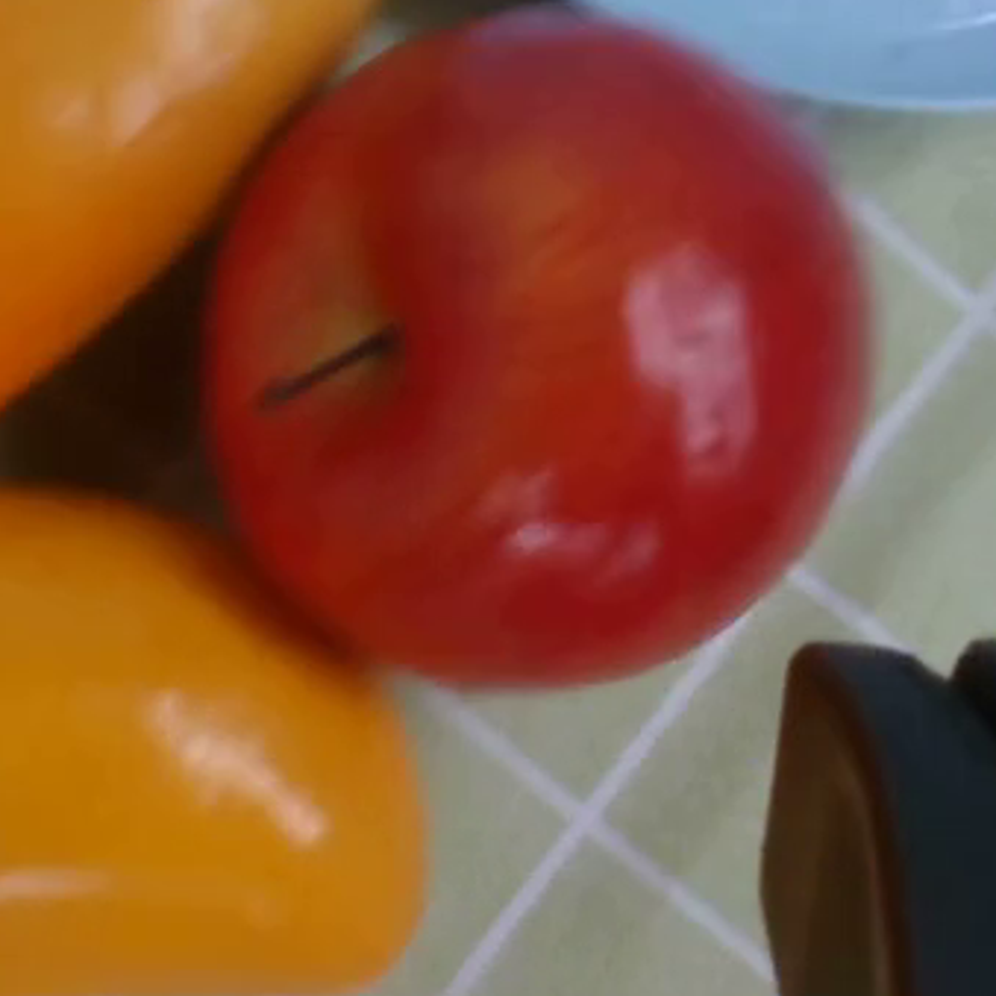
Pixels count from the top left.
Measured across, the apple located at 542,307 comes to 8.0 cm.
